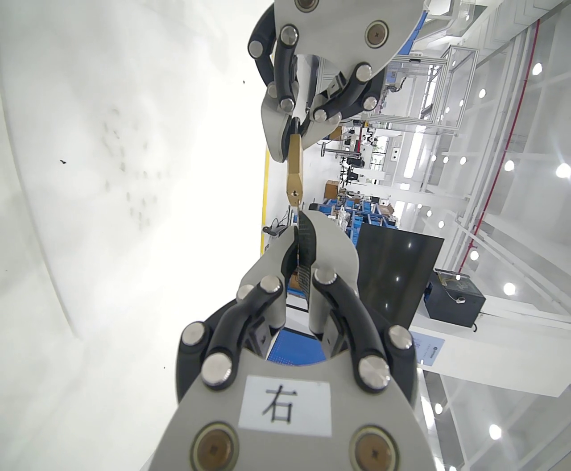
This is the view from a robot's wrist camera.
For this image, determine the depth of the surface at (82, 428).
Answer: 20 cm
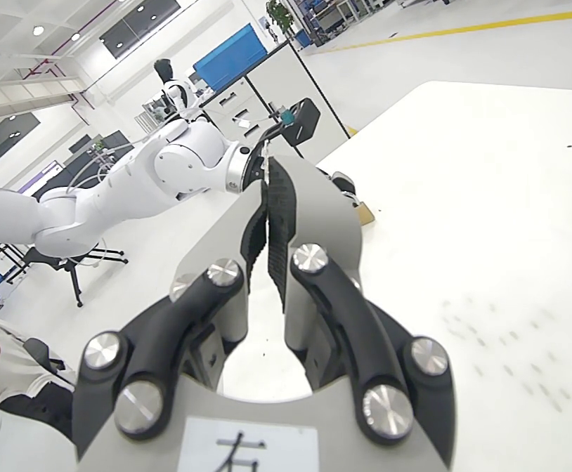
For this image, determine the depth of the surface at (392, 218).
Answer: 47 cm
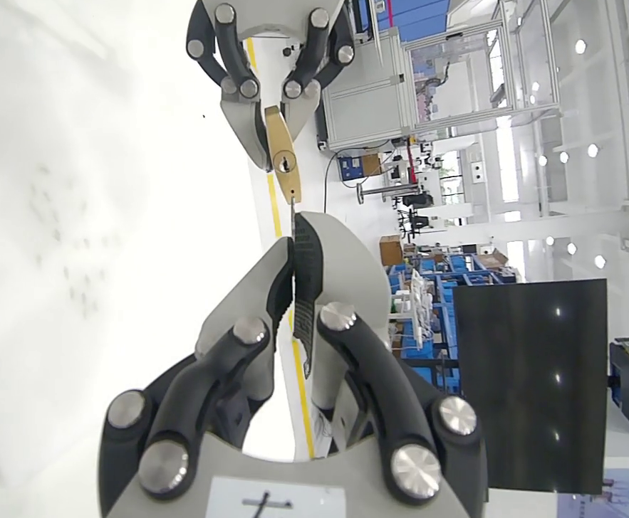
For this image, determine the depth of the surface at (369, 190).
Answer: 461 cm
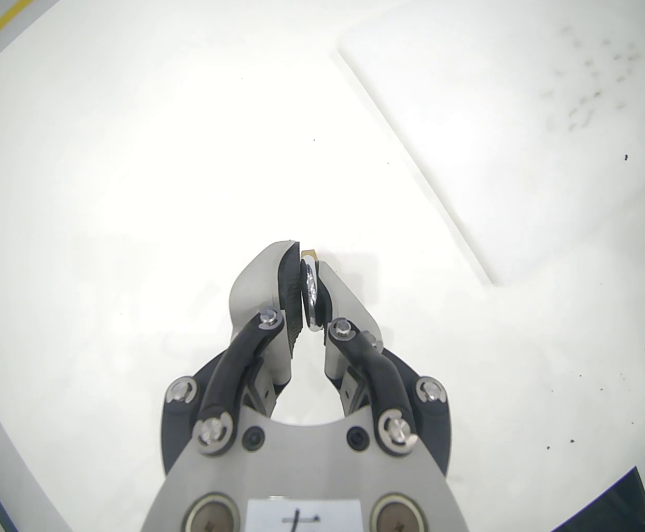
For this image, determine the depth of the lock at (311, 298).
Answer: 11 cm
